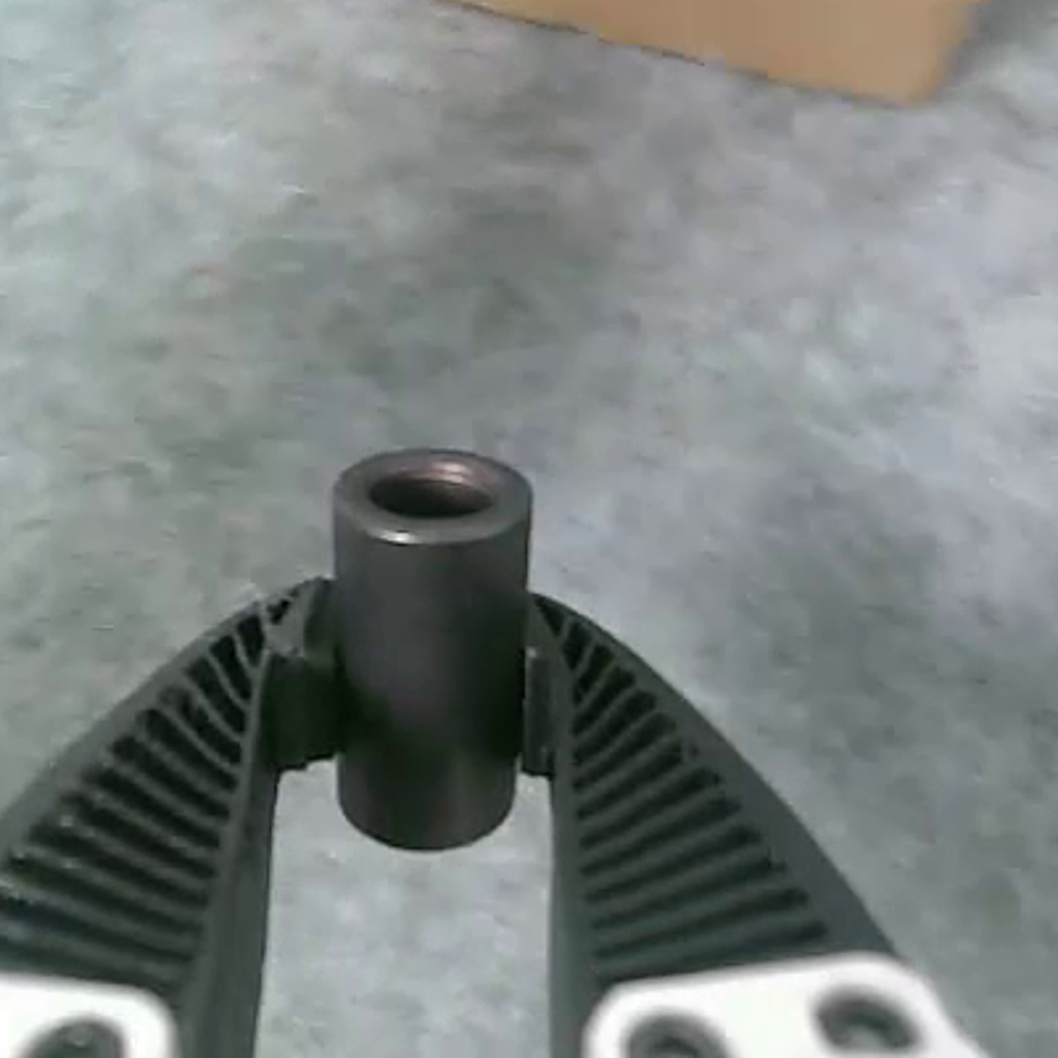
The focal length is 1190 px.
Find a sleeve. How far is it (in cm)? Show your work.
Pixel: (428, 637)
Endpoints: (431, 449), (431, 850)
Apparent size = 850 - 449 = 401 px
True size ≈ 4.1 cm
Depth = focal length × true size / apparent size = 1190 × 4.1 / 401 = 12.2 cm
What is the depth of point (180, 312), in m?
0.251
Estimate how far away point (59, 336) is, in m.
0.253
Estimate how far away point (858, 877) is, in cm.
20.0
